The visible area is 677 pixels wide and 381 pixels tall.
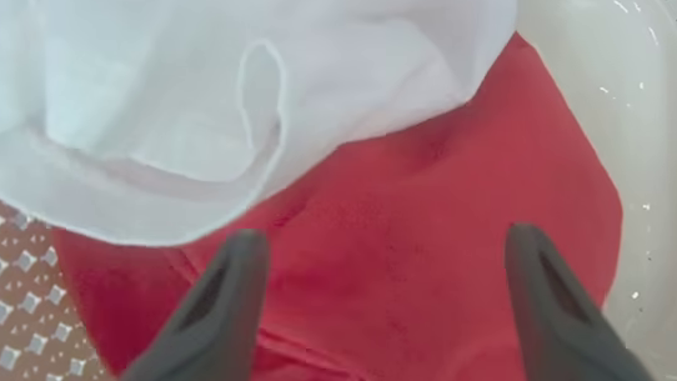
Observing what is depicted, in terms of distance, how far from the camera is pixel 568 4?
0.27 metres

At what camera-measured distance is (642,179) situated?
236 millimetres

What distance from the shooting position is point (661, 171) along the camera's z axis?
22.9 centimetres

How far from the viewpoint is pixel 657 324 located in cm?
22.0

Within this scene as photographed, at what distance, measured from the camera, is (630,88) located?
0.24 meters

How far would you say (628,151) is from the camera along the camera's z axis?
0.799 feet

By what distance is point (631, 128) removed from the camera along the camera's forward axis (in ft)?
0.80
